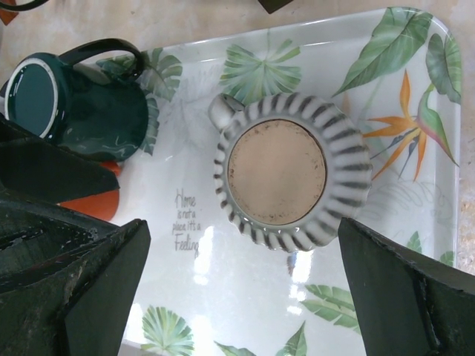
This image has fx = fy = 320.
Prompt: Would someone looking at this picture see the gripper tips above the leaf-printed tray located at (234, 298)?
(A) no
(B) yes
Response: (B)

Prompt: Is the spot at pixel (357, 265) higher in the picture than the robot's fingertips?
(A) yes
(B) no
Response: (B)

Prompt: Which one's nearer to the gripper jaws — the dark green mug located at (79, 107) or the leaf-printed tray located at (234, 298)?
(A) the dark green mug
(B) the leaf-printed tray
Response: (B)

